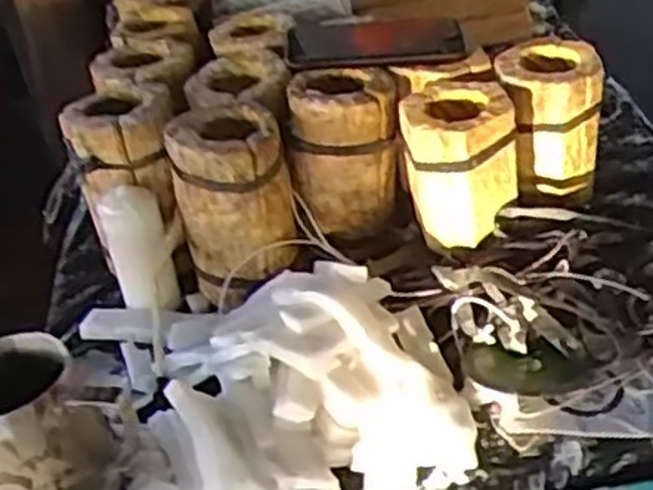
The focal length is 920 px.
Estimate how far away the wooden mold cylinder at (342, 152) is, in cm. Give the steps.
Edges: (341, 68), (345, 238)
True size ≈ 14.8 cm
Apparent size = √((345 − 341)² + (238 − 68)²) = 170 px
Distance = focal length × true size ÷ apparent size = 920 × 14.8 ÷ 170 = 80.1 cm
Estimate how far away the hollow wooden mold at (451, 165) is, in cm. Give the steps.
Edges: (457, 80), (457, 248)
True size ≈ 13.9 cm
Apparent size = 248 − 80 = 168 px
Distance = focal length × true size ÷ apparent size = 920 × 13.9 ÷ 168 = 76.1 cm
